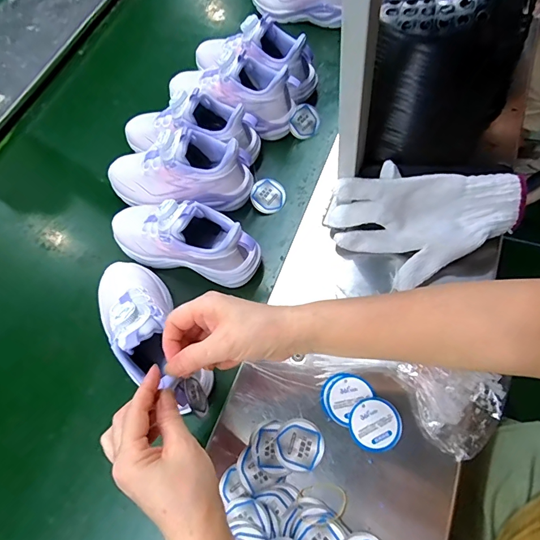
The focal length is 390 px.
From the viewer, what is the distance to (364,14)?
0.912 feet

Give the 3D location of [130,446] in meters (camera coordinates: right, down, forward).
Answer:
(-0.102, 0.129, 0.286)

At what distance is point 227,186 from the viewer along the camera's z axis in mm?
530

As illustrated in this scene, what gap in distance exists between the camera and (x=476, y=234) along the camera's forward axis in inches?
16.97

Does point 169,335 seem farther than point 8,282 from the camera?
No

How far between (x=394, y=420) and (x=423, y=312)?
0.129 metres

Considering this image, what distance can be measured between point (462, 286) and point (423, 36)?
23.8 cm

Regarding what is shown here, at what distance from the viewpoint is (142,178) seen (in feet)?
1.782

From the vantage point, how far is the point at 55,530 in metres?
0.421

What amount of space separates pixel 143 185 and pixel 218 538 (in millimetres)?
435

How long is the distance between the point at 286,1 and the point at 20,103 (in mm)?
511

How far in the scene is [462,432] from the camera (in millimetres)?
370

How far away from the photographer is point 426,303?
327 mm

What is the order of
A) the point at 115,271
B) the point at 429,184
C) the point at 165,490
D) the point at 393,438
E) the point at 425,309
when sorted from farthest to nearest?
1. the point at 115,271
2. the point at 429,184
3. the point at 393,438
4. the point at 425,309
5. the point at 165,490

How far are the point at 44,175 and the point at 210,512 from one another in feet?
1.949

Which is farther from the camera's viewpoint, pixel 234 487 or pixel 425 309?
pixel 234 487

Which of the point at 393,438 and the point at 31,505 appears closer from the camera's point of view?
the point at 393,438

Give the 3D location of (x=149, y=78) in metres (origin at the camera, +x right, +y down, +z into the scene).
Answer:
(-0.221, -0.349, 0.715)

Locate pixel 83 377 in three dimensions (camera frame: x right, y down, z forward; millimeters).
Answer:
(-236, 136, 495)

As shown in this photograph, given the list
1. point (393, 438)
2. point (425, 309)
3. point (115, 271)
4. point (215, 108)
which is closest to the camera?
point (425, 309)

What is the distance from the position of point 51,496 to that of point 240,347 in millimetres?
313

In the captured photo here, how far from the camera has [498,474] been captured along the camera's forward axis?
0.444 metres

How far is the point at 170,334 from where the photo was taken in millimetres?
348
